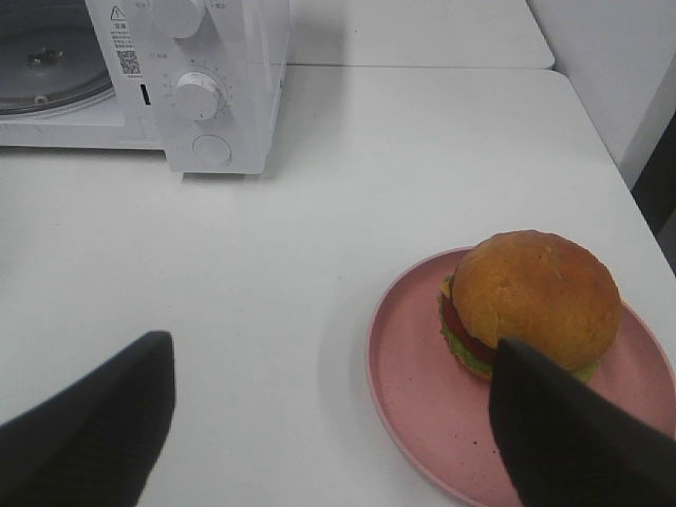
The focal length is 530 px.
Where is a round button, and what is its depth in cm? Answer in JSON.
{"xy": [212, 148], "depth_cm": 50.1}
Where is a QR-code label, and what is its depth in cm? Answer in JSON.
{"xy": [128, 57], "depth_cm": 43.7}
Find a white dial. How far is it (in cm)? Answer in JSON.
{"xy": [176, 18], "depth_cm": 39.5}
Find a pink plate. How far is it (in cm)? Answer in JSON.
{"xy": [430, 401], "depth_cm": 35.7}
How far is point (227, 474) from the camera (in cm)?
33.2
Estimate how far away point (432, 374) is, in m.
0.372
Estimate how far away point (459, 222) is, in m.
0.492
